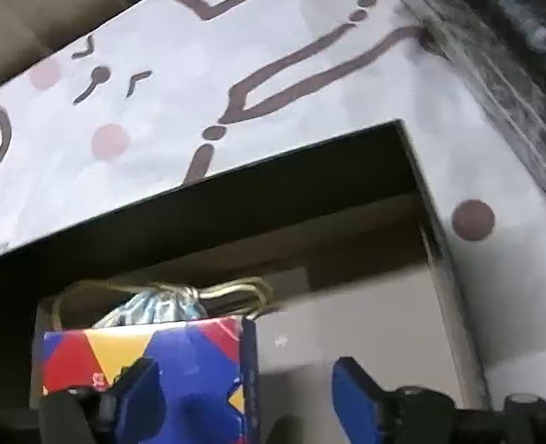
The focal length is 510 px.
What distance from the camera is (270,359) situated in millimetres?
214

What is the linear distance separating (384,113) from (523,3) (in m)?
0.10

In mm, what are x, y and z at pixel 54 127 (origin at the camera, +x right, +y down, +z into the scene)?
(-166, -73, 360)

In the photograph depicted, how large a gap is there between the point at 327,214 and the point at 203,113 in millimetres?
129

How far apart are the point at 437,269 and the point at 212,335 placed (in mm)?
91

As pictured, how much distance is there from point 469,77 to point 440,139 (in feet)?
0.12

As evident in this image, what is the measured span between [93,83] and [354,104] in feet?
0.69

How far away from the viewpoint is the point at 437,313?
0.652 feet

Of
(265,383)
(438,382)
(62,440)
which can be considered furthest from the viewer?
(265,383)

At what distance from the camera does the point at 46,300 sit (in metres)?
0.24

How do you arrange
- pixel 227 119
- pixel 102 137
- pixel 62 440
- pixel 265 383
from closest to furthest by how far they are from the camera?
1. pixel 62 440
2. pixel 265 383
3. pixel 227 119
4. pixel 102 137

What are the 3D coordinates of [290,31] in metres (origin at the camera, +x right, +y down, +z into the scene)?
(0.012, -0.123, 0.315)

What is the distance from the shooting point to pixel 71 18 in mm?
411

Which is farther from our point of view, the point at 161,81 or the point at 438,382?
the point at 161,81

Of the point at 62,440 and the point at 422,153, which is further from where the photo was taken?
the point at 422,153

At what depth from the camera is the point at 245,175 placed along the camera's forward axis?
188mm

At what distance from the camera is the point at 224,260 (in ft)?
0.75

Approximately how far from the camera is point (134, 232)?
0.684ft

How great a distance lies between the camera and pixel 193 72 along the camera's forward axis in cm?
32.9

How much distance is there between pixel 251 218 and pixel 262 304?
0.04m

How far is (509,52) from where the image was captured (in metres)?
0.18

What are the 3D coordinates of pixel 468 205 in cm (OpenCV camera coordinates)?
(8.8, -0.8, 21.9)
